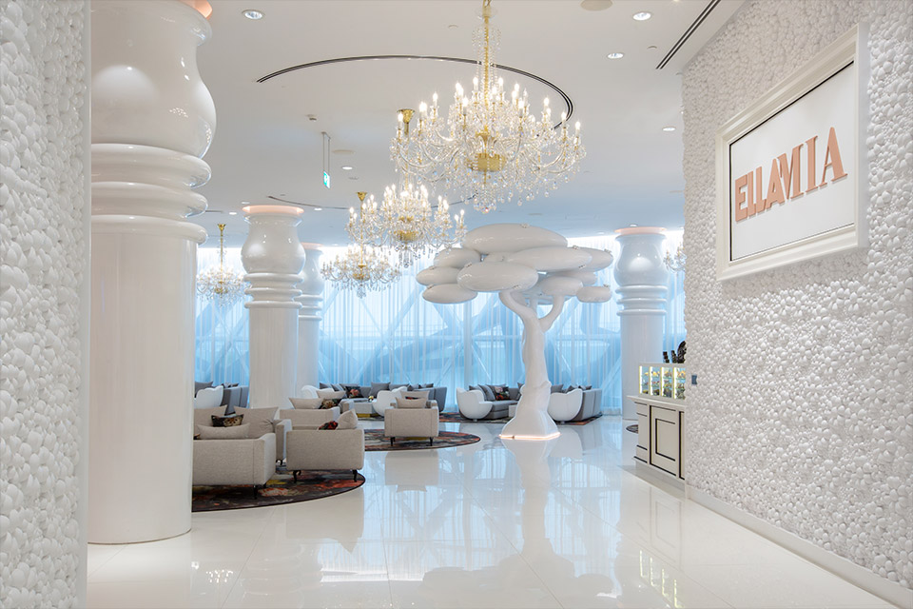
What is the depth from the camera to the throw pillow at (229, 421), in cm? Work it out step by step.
Edge pixels: (211, 421), (243, 417)
Actual size across the line of sight ≈ 34.9 cm
Size in the image = √((243 − 211)² + (421 − 417)²) = 32 px
Focal length ≈ 770 px
Distance = focal length × actual size / size in the image = 770 × 34.9 / 32 = 839.8 cm
